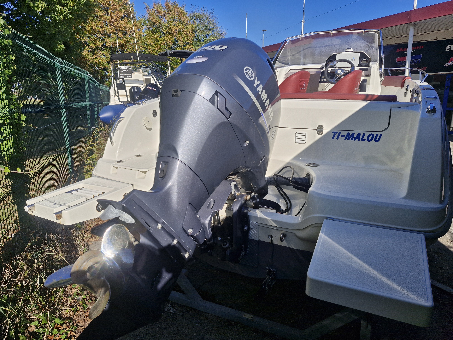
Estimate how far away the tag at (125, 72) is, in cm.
780.0
